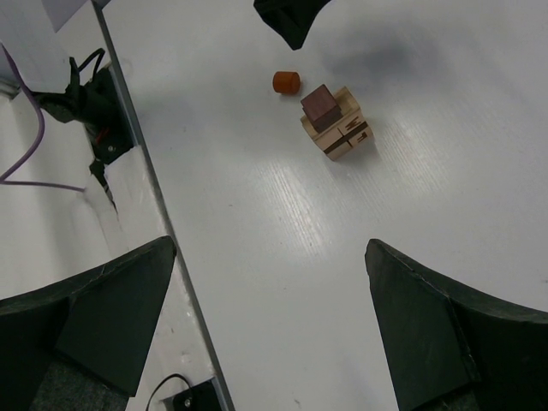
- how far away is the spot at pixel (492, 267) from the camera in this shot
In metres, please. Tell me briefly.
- It's 0.350 metres away.
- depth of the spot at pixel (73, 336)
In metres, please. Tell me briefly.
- 0.079 metres or so.
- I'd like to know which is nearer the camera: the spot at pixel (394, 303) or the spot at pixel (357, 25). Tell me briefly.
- The spot at pixel (394, 303) is closer.
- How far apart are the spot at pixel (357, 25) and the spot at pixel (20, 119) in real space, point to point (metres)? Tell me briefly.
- Around 0.804 metres, point to point.
